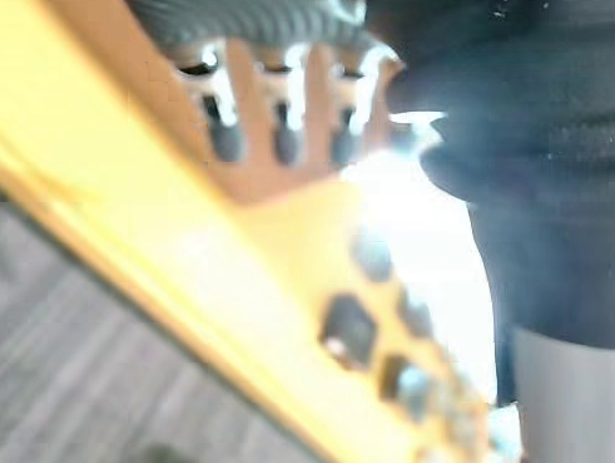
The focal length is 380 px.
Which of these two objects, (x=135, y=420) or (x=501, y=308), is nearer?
(x=501, y=308)

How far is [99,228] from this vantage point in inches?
16.39

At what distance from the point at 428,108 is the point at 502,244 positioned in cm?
2.9

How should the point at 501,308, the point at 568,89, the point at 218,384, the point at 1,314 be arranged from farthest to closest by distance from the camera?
1. the point at 218,384
2. the point at 1,314
3. the point at 501,308
4. the point at 568,89

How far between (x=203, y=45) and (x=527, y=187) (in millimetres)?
86

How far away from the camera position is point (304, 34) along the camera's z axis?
8.7cm

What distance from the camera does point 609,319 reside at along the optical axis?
58mm

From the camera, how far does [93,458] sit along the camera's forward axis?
0.54 meters

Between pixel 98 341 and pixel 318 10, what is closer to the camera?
pixel 318 10

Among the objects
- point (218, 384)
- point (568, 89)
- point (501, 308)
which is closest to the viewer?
point (568, 89)

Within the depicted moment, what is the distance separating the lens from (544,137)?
6.0cm

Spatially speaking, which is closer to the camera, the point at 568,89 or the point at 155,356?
the point at 568,89

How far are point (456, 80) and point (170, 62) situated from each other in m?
0.09

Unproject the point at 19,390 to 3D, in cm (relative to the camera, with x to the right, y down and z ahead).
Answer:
(-37.8, 20.9, 48.4)

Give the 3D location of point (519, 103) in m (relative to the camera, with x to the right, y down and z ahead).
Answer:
(0.033, -0.020, 0.059)

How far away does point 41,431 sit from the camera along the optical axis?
1.626 feet

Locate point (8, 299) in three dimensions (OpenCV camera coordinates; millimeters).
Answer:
(-400, 91, 495)

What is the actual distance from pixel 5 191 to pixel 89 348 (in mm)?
254

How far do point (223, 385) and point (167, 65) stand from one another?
1.938ft

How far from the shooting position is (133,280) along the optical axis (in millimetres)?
444

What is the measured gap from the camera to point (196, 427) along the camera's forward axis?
677mm

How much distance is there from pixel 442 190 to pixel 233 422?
31.16 inches

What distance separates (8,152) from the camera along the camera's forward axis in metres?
0.37
